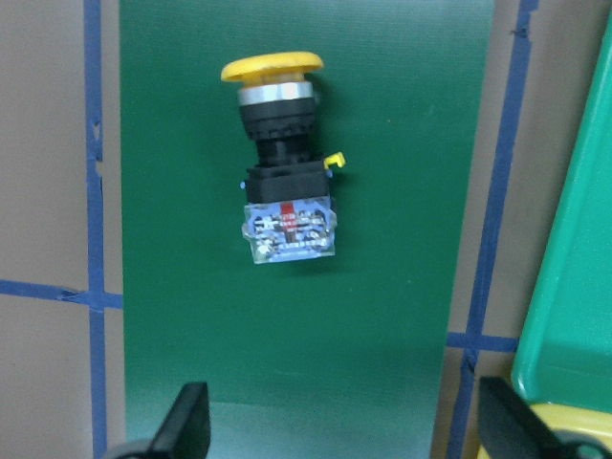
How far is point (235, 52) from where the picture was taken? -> Depth: 181 millimetres.
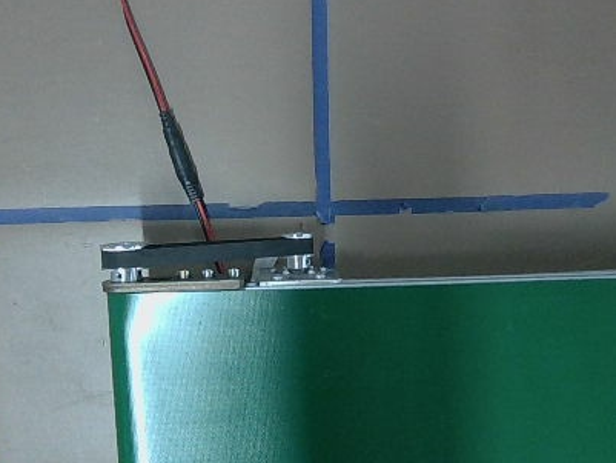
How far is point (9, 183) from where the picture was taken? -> Depth: 463 millimetres.
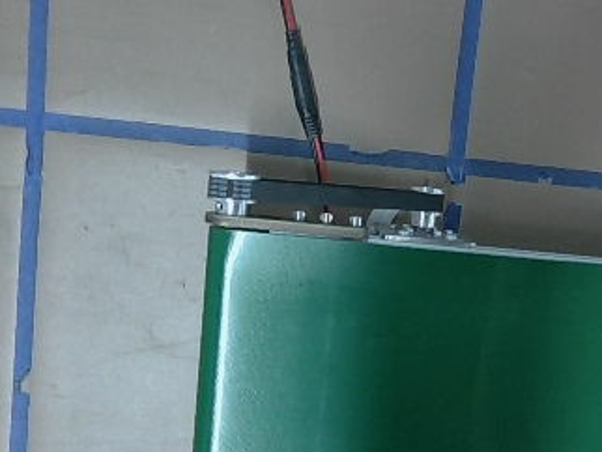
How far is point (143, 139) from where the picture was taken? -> Depth: 507 millimetres.
